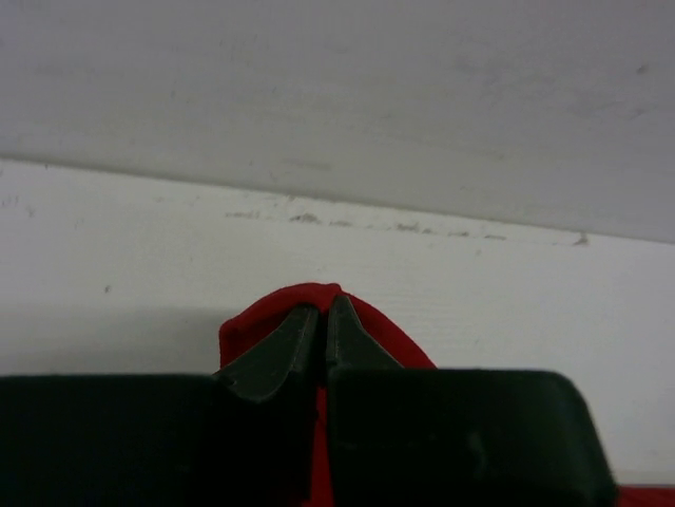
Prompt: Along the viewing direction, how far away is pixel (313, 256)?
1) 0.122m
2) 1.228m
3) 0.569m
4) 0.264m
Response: 4)

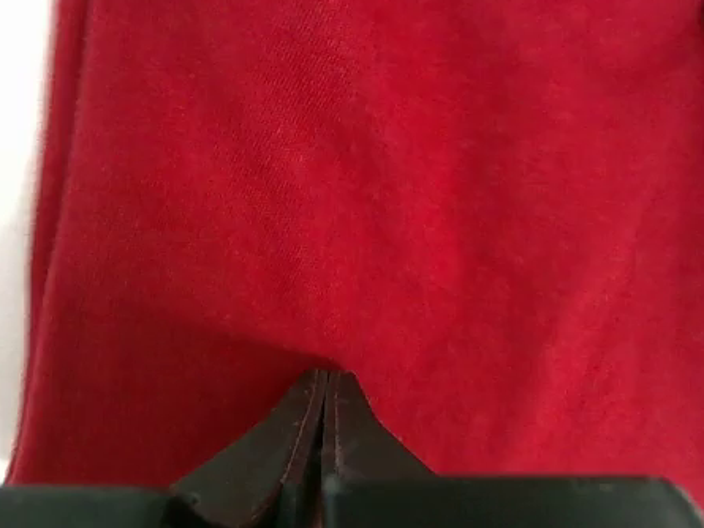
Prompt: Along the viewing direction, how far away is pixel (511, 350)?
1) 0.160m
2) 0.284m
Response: 1)

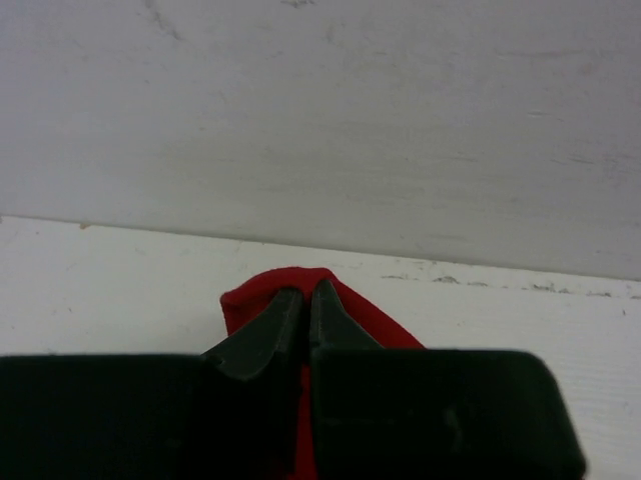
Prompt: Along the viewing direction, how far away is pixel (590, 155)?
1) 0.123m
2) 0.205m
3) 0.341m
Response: 2)

